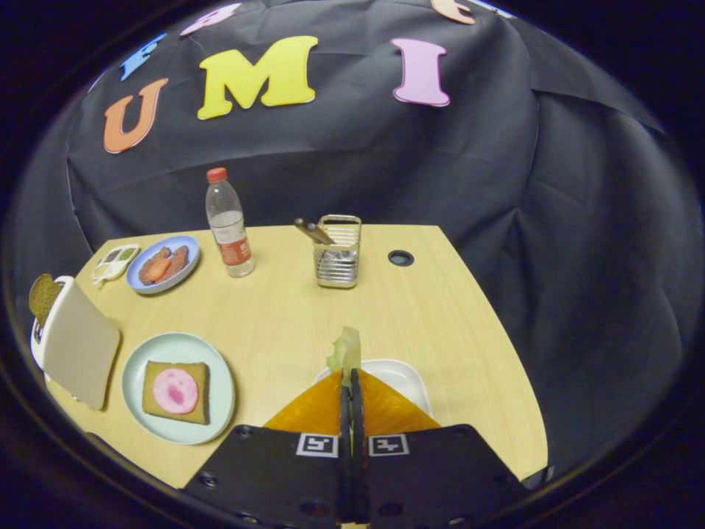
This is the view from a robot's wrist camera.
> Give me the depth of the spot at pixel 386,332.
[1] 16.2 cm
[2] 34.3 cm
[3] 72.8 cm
2
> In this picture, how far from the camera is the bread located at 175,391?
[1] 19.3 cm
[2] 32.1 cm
1
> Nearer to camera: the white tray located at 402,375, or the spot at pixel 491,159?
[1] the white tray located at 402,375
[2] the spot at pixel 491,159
1
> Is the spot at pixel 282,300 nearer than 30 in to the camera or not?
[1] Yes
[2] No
1
